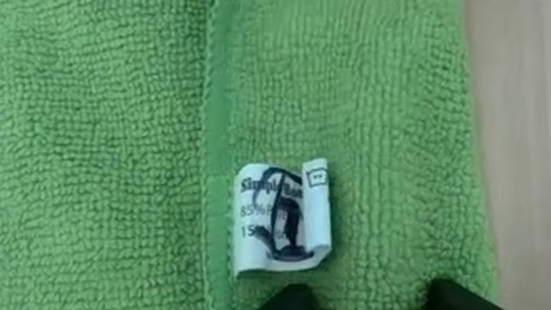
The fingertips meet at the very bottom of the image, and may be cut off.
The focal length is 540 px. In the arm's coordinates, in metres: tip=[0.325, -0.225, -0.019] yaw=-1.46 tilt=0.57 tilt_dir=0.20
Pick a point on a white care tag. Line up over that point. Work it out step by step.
White care tag: at (282, 216)
Where the gripper would land: (367, 308)
Error right in the picture ≈ -0.016 m
Error up in the picture ≈ 0.017 m
Picture right, in the arm's axes = (cos(yaw), sin(yaw)) = (cos(-1.46), sin(-1.46)) = (0.111, -0.994)
Picture up, in the arm's axes = (-sin(yaw), cos(yaw)) = (0.994, 0.111)
Move = error right · picture right + error up · picture up = -0.016 · (0.111, -0.994) + 0.017 · (0.994, 0.111) = (0.015, 0.018) m
New position = tip + move = (0.325, -0.225) + (0.015, 0.018) = (0.340, -0.207) m
Distance to move = √(0.015² + 0.018²) = 0.023 m
Lined up before moving (within 0.02 m)? 0.023 ≥ 0.02, so no
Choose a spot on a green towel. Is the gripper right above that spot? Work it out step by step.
Green towel: at (53, 60)
Where the gripper would land: (367, 308)
Error right in the picture ≈ -0.068 m
Error up in the picture ≈ 0.054 m
Picture right, in the arm's axes = (cos(yaw), sin(yaw)) = (cos(-1.46), sin(-1.46)) = (0.111, -0.994)
Picture up, in the arm's axes = (-sin(yaw), cos(yaw)) = (0.994, 0.111)
Move = error right · picture right + error up · picture up = -0.068 · (0.111, -0.994) + 0.054 · (0.994, 0.111) = (0.046, 0.074) m
New position = tip + move = (0.325, -0.225) + (0.046, 0.074) = (0.371, -0.151) m
Distance to move = √(0.046² + 0.074²) = 0.087 m
Lined up (within 0.02 m)? 0.087 ≥ 0.02, so no
